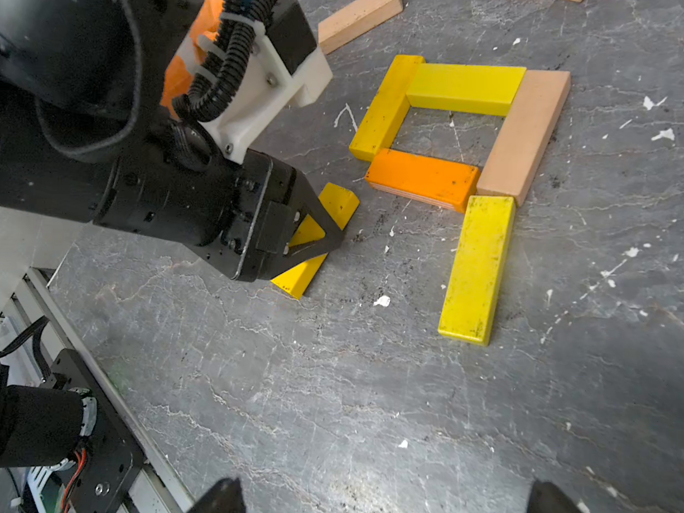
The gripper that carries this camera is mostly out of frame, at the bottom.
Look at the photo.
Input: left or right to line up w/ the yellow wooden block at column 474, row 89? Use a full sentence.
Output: To grasp the yellow wooden block at column 474, row 89, the jaws have to slide right.
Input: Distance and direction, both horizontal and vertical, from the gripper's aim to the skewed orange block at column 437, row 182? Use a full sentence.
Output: The planar move that aligns the end effector with the skewed orange block at column 437, row 182 is 3.1 cm right and 2.9 cm up.
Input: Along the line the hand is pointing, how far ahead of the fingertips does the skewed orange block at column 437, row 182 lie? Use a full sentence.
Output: Only counting the approach direction, the skewed orange block at column 437, row 182 is forward of the fingertip plane by 20.8 cm.
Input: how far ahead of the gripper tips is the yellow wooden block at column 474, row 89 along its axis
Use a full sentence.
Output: Looking down the gripper's axis, the fingertips are behind the yellow wooden block at column 474, row 89 by 24.8 cm.
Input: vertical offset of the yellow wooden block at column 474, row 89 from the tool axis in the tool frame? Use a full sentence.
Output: In gripper coordinates, the vertical delta from the gripper's pointing axis to the yellow wooden block at column 474, row 89 is 8.4 cm up.
